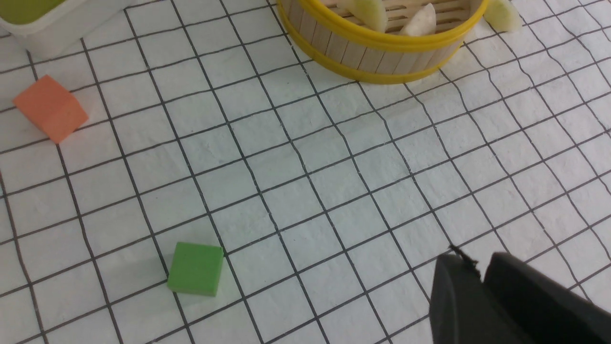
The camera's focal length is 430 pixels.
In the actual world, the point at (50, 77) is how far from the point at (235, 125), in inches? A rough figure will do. About 6 inches apart.
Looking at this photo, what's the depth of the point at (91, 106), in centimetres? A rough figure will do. The point at (91, 106) sits about 41 centimetres away.
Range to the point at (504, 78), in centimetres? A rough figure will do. It's roughly 51 centimetres from the lens.
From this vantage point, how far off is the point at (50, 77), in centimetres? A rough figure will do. 37 centimetres.
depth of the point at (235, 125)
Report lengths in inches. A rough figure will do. It's roughly 17 inches from the lens.
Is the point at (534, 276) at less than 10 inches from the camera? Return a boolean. True
